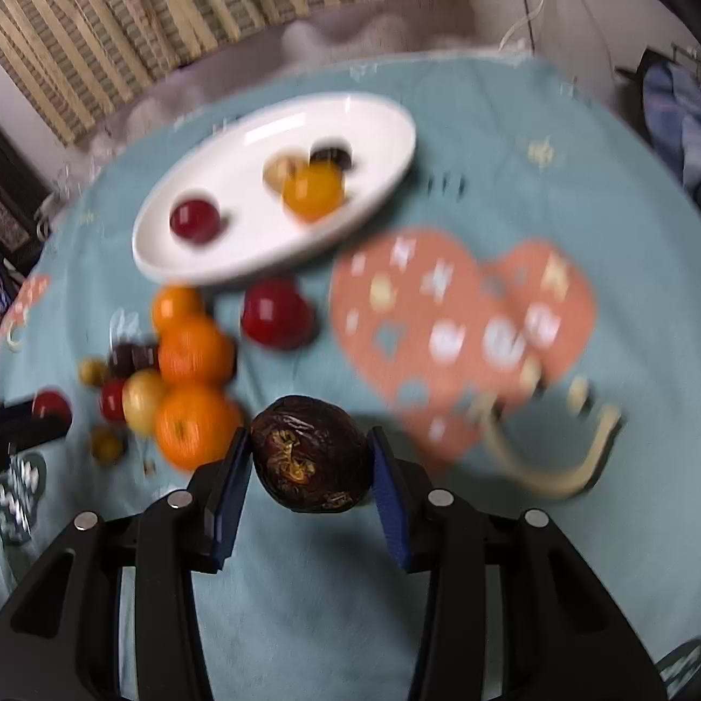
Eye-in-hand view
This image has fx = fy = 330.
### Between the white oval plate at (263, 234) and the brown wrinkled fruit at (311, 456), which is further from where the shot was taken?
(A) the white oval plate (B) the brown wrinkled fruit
A

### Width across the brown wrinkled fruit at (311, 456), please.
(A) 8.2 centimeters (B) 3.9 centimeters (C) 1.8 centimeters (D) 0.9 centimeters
B

